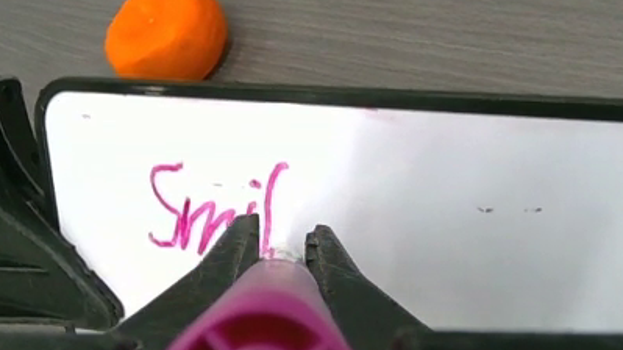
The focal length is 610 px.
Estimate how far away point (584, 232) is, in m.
0.158
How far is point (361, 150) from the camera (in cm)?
18.5
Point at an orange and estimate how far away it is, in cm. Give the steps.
Position in the image: (167, 35)
Opposite edges: (110, 27), (227, 27)
Apparent span = 227 - 110 = 117 px
Physical span ≈ 7.9 cm
Distance from the camera = focal length * physical span / apparent span = 610 * 7.9 / 117 = 41.2 cm
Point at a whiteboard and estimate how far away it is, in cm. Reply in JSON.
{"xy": [497, 222], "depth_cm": 16.9}
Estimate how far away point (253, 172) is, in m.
0.206
